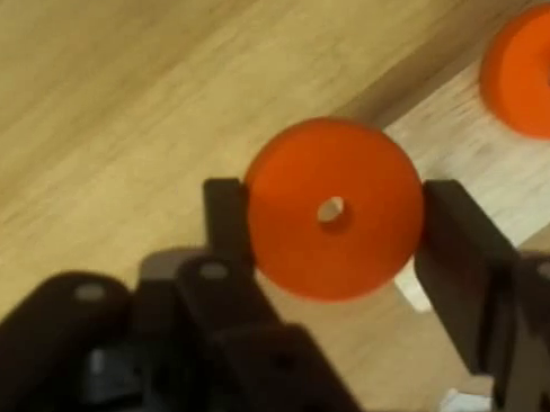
Question: What's the depth of the surface at column 309, row 256 in this frame?
Answer: The surface at column 309, row 256 sits about 16.9 centimetres away.

Question: Given the surface at column 195, row 287 and the surface at column 42, row 51, return the one farther from the camera.
Answer: The farther one is the surface at column 42, row 51.

Question: How distant is the surface at column 195, row 287 from the surface at column 475, row 78?
Answer: 14.0 centimetres or so.

Question: What distance is there between the surface at column 458, row 387 and the surface at column 285, row 84?
Answer: It's about 11.4 centimetres.

Question: how much further is the surface at column 458, row 387 than the surface at column 475, row 78 from the cam
Answer: My estimate is 4.2 centimetres.

